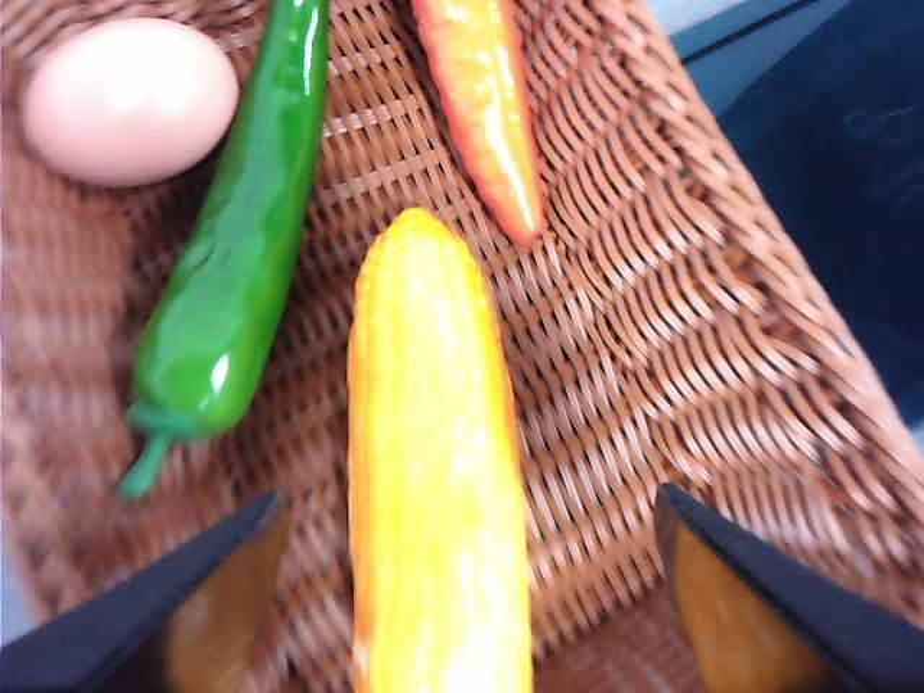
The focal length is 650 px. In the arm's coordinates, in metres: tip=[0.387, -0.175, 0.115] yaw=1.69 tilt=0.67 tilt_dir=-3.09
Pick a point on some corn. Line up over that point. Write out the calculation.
Corn: pixel (435, 478)
Spot straight below the gripper: (469, 517)
Offset right in the image: about -0.009 m
Offset up in the image: about 0.009 m
Image right, in the arm's axes = (cos(yaw), sin(yaw)) = (cos(1.69), sin(1.69)) = (-0.119, 0.993)
Image up, in the arm's axes = (-sin(yaw), cos(yaw)) = (-0.993, -0.119)
Move = offset right * image right + offset up * image up = -0.009 * (-0.119, 0.993) + 0.009 * (-0.993, -0.119) = (-0.008, -0.010) m
Target = tip + move = (0.387, -0.175) + (-0.008, -0.010) = (0.379, -0.185) m
Length of the move = sqrt((-0.008)^2 + (-0.010)^2) = 0.013 m
Lined up before the move (within 0.02 m)? 0.013 < 0.02, so yes
